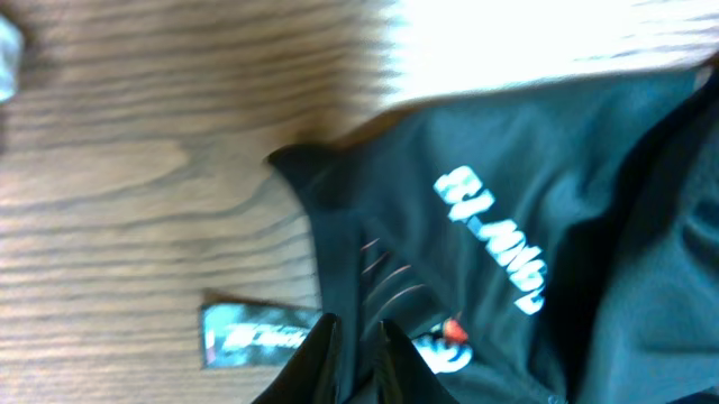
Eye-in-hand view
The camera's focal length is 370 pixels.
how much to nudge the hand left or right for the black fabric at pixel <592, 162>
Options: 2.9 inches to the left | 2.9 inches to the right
2.9 inches to the right
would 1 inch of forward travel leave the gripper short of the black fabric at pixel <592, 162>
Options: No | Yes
Yes
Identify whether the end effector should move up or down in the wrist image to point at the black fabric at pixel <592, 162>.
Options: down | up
up
